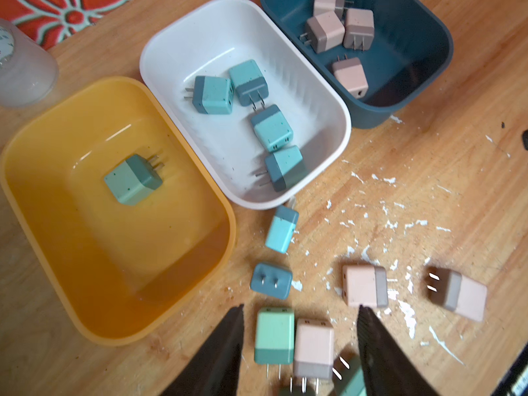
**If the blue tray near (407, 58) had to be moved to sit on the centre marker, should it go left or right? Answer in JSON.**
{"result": "left"}

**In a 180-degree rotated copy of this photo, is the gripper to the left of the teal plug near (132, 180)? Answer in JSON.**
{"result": "yes"}

